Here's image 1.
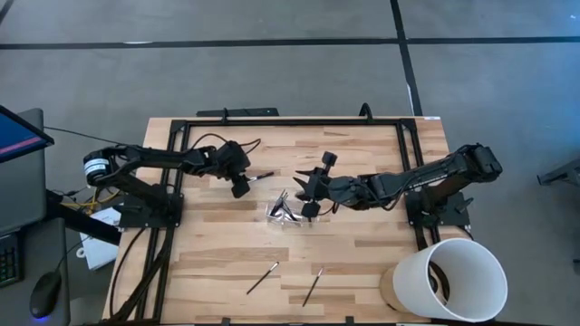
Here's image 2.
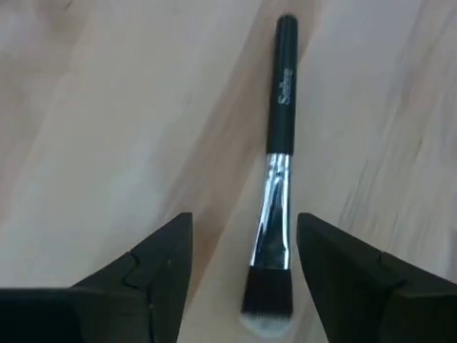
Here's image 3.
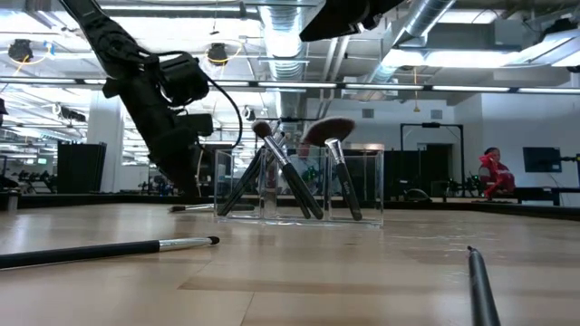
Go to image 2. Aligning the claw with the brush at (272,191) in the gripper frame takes 0.5 inches right and 0.1 inches up.
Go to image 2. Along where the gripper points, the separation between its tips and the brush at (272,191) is 1.0 inches.
